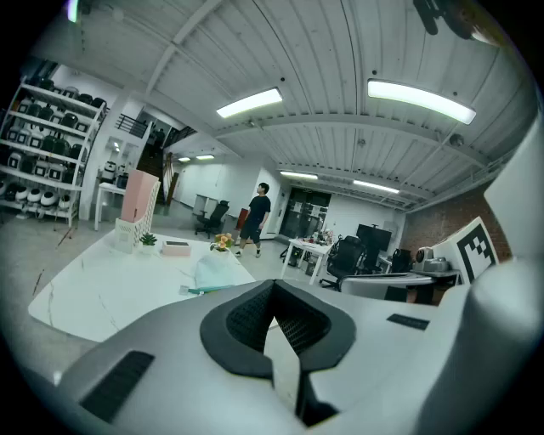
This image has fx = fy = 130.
Operator: Need depth of the point at (354, 247) from the camera.
[A] 2.2 m
[B] 15.0 m
[C] 7.9 m
[D] 4.2 m
Robot: A
Operator: Order the point at (371, 286) and the point at (190, 112) by distance to the camera: which is closest?
[A] the point at (371, 286)
[B] the point at (190, 112)
Robot: A
Operator: Looking at this photo, what's the depth of the point at (201, 230)?
[A] 3.4 m
[B] 5.4 m
Robot: A
Operator: Estimate depth: the point at (311, 240).
[A] 9.8 m
[B] 2.3 m
[C] 6.1 m
[D] 3.7 m
Robot: B
Operator: How much distance separates the camera from the point at (279, 160)?
[A] 4.1 m
[B] 1.8 m
[C] 6.2 m
[D] 2.7 m
Robot: A
Operator: How far would I have to move to get from the point at (365, 217) to the point at (354, 247) in a straight line?
[A] 1.4 m
[B] 2.6 m
Robot: B
